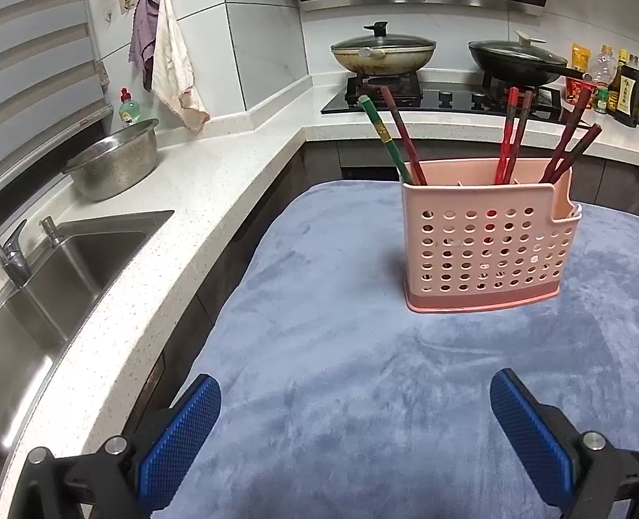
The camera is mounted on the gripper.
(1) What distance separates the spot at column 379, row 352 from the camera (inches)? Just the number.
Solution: 11.9
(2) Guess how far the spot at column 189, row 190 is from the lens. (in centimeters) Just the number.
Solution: 57.0
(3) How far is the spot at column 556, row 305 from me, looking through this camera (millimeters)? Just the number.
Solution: 295
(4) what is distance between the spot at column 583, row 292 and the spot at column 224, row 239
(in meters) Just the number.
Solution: 0.484
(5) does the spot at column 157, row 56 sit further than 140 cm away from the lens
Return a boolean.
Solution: false
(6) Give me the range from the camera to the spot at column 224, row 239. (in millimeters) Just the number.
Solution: 471
